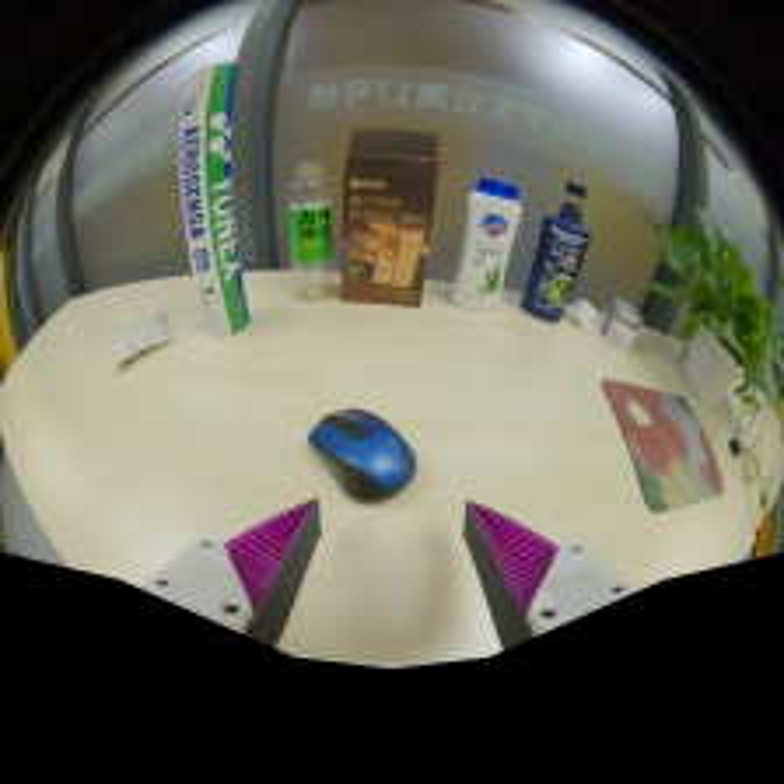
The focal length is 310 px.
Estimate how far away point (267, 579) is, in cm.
8.5
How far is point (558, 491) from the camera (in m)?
0.23
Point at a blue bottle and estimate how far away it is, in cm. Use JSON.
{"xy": [565, 243], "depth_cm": 35.4}
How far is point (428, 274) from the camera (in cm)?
61.6
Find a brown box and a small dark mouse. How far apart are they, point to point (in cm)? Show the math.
Brown box: at (390, 176), depth ≈ 30.7 cm
Small dark mouse: at (372, 460), depth ≈ 21.2 cm
Offset across the image ≈ 31.1 cm
Depth offset = 30.7 - 21.2 = 9.5 cm
Total distance = √(offset across the image² + depth offset²) = √(31.1² + 9.5²) = 32.5 cm
